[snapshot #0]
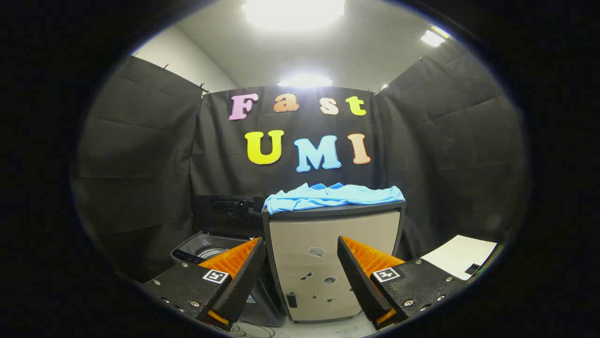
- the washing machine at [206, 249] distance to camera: 53.1 cm
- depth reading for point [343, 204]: 40.3 cm
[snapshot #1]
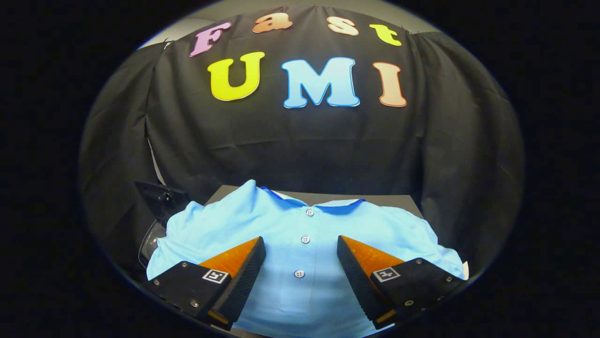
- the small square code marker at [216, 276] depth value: 6.0 cm
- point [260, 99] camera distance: 64.3 cm
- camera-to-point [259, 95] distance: 63.3 cm
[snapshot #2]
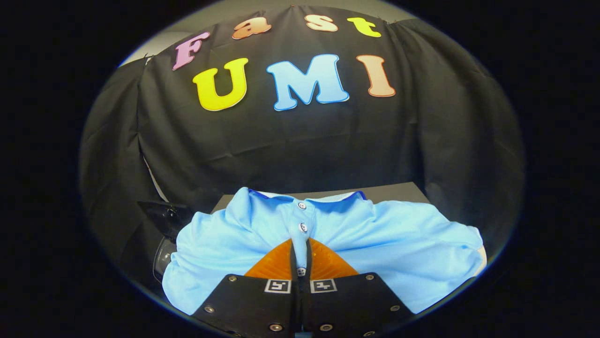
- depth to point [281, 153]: 76.3 cm
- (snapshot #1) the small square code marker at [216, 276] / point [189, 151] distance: 91.4 cm
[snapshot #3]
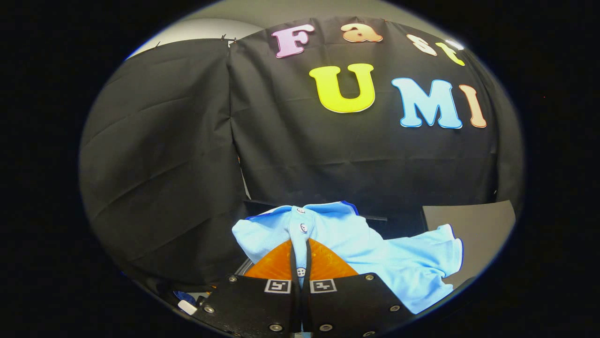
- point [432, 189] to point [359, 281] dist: 87.6 cm
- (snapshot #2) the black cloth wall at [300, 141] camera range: 72.7 cm
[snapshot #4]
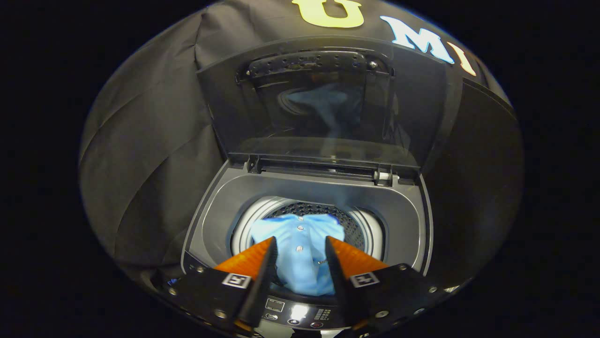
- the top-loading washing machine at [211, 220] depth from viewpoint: 21.5 cm
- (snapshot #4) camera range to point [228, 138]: 26.3 cm
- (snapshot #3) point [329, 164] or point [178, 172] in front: point [178, 172]
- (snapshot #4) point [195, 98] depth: 42.9 cm
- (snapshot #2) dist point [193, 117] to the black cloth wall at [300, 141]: 61.7 cm
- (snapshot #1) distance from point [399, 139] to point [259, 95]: 73.6 cm
